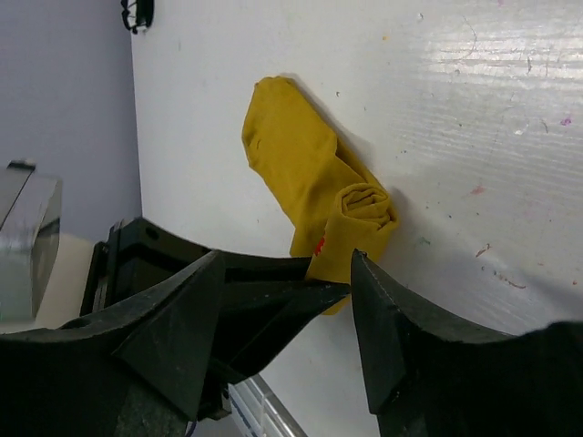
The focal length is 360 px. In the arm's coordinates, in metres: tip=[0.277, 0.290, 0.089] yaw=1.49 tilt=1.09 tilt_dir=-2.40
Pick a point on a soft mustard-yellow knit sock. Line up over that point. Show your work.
Soft mustard-yellow knit sock: pixel (341, 211)
Going straight down, the gripper lands at: (389, 236)
Error right in the picture: about -0.013 m
Error up in the picture: about 0.013 m
Picture right, in the arm's axes = (cos(yaw), sin(yaw)) = (cos(1.49), sin(1.49)) = (0.081, 0.997)
Picture up, in the arm's axes = (-sin(yaw), cos(yaw)) = (-0.997, 0.081)
Move = error right * picture right + error up * picture up = -0.013 * (0.081, 0.997) + 0.013 * (-0.997, 0.081) = (-0.014, -0.012) m
Goal = tip + move = (0.277, 0.290) + (-0.014, -0.012) = (0.263, 0.278) m
Length of the move = sqrt((-0.014)^2 + (-0.012)^2) = 0.018 m
Lined up already (within 0.02 m)? 0.018 < 0.02, so yes
